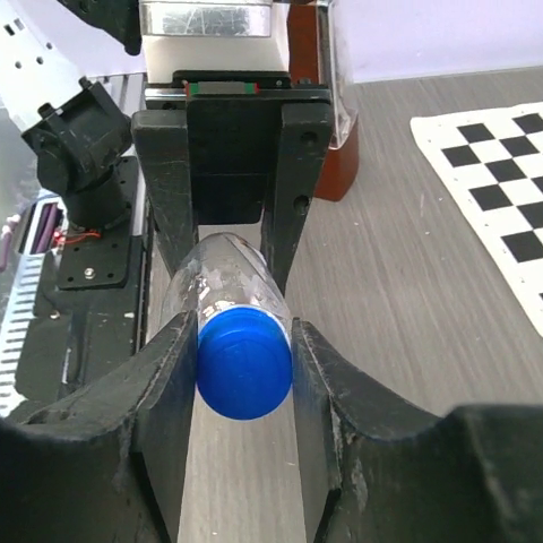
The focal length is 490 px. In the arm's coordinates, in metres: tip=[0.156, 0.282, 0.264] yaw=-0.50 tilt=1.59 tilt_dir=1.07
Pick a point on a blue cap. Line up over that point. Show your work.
Blue cap: pixel (244, 370)
Going straight down, the gripper lands at: (242, 328)
Error right in the image ≈ 0.000 m
Error up in the image ≈ -0.013 m
Image right, in the arm's axes = (cos(yaw), sin(yaw)) = (cos(-0.50), sin(-0.50)) = (0.878, -0.479)
Image up, in the arm's axes = (-sin(yaw), cos(yaw)) = (0.479, 0.878)
Move = error right * image right + error up * image up = 0.000 * (0.878, -0.479) + (-0.013) * (0.479, 0.878) = (-0.006, -0.011) m
Target = tip + move = (0.156, 0.282) + (-0.006, -0.011) = (0.150, 0.271) m
Distance to move = sqrt((-0.006)^2 + (-0.011)^2) = 0.013 m
Already lined up (within 0.02 m)? 0.013 < 0.02, so yes
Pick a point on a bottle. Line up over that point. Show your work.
Bottle: pixel (221, 283)
Going straight down, the gripper lands at: (242, 328)
Error right in the image ≈ -0.010 m
Error up in the image ≈ 0.029 m
Image right, in the arm's axes = (cos(yaw), sin(yaw)) = (cos(-0.50), sin(-0.50)) = (0.878, -0.479)
Image up, in the arm's axes = (-sin(yaw), cos(yaw)) = (0.479, 0.878)
Move = error right * image right + error up * image up = -0.010 * (0.878, -0.479) + 0.029 * (0.479, 0.878) = (0.005, 0.030) m
Target = tip + move = (0.156, 0.282) + (0.005, 0.030) = (0.161, 0.312) m
Distance to move = sqrt(0.005^2 + 0.030^2) = 0.030 m
Already lined up (within 0.02 m)? 0.030 >= 0.02, so no
